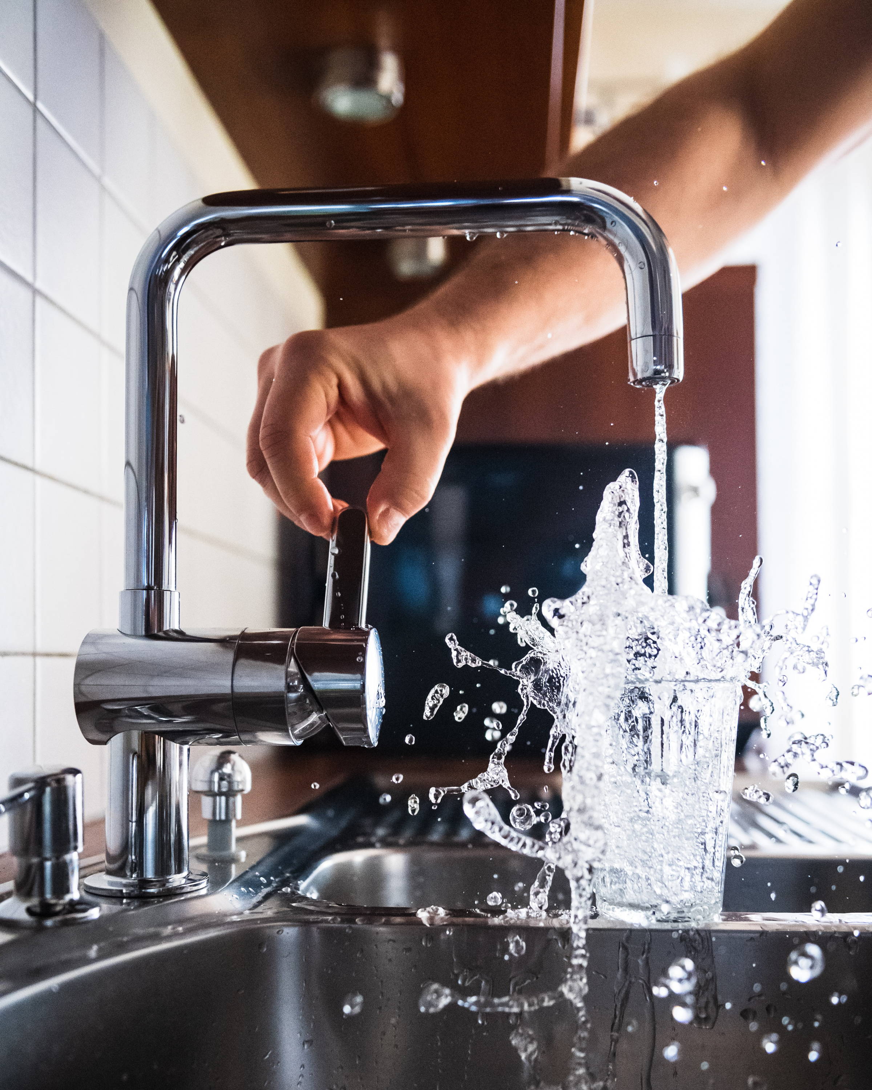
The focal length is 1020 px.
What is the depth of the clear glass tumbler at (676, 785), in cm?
56.0
